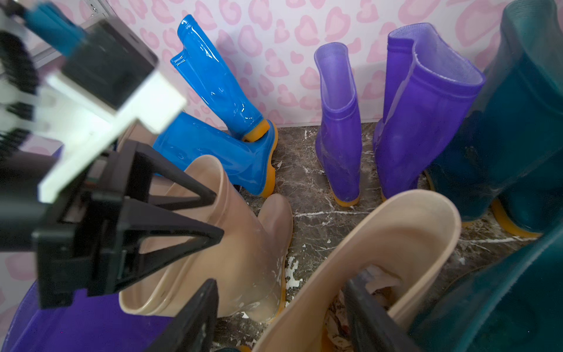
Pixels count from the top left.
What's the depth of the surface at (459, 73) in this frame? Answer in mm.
About 198 mm.

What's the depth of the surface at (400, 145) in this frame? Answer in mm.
About 302 mm.

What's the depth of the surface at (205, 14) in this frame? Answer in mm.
About 518 mm.

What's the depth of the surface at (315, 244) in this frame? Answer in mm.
About 415 mm.

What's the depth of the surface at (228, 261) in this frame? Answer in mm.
About 208 mm.

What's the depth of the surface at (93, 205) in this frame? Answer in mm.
About 114 mm.

